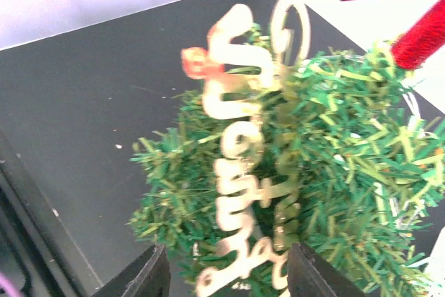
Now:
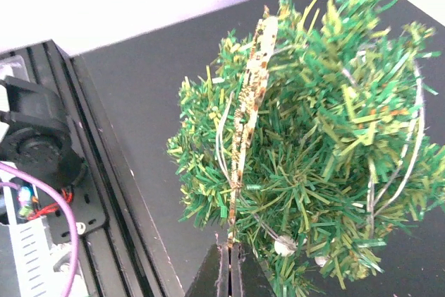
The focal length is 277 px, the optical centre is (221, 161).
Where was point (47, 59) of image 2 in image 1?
out of view
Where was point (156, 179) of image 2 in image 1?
[88, 216]
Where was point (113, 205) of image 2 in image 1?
[33, 258]
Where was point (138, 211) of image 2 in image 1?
[70, 260]
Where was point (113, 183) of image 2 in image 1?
[30, 229]
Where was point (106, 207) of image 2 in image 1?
[23, 263]
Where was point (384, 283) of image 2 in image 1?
hidden
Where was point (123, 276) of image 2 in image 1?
out of view
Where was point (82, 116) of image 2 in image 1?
out of view
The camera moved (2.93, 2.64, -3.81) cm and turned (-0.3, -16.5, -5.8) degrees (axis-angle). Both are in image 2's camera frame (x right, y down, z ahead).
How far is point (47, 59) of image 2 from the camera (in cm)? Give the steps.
Match in image 1: out of view, so can't triangulate
Depth ≈ 51.4 cm
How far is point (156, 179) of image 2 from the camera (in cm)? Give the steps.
Match in image 1: (88, 216)
Lens distortion: small
With the camera's turn undone = (88, 216) rotated by (0.3, 16.5, 5.8) degrees = (172, 201)
Disparity in y = 201 − 179 = 22 px
Pixels from centre = 201 − 161 = 40 px
Depth = (focal length × move down − pixels from centre × move ahead) / disparity = (277 × 2.64 − 40 × (-3.81)) / 22 = (731.28 − (-152.4)) / 22 = 883.68 / 22 = 40.2 cm
